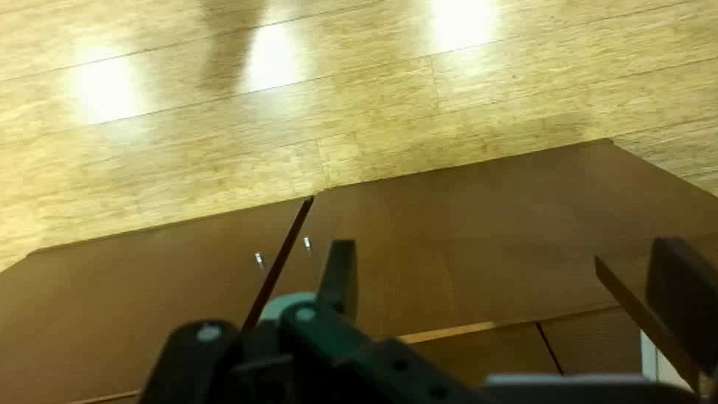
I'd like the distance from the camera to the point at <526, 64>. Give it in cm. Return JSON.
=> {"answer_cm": 122.6}
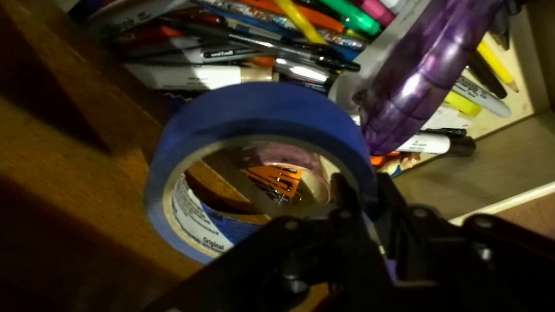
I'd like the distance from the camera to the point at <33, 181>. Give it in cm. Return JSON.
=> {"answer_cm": 20.2}
